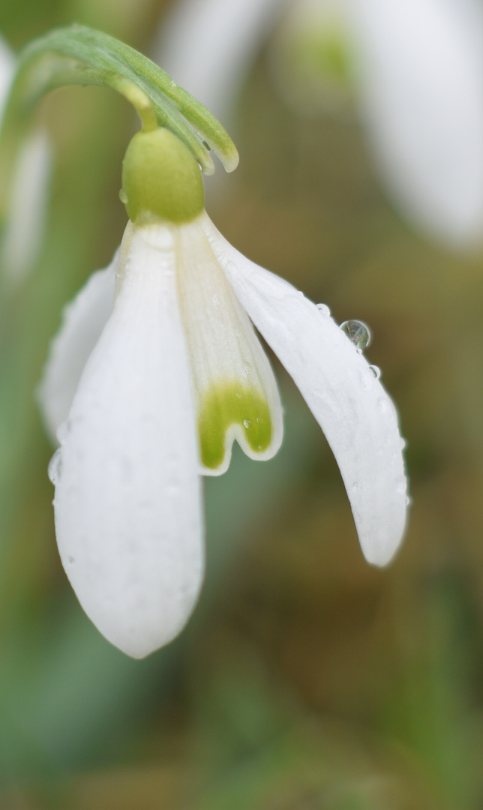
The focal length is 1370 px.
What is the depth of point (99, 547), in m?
0.066
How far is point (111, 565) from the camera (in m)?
0.066
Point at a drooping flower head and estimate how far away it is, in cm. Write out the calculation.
Pixel: (190, 402)
Opposite edges: (166, 640), (190, 154)
Apparent size = sqrt((190 - 166)^2 + (640 - 154)^2) = 487 px
True size: about 2.5 cm
Distance = focal length * true size / apparent size = 1370 * 2.5 / 487 = 7.0 cm
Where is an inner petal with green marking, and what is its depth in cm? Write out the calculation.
Pixel: (224, 358)
Opposite edges: (188, 223), (251, 456)
Apparent size = sqrt((251 - 188)^2 + (456 - 223)^2) = 241 px
True size: about 1.3 cm
Distance = focal length * true size / apparent size = 1370 * 1.3 / 241 = 7.4 cm
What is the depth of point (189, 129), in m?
0.074
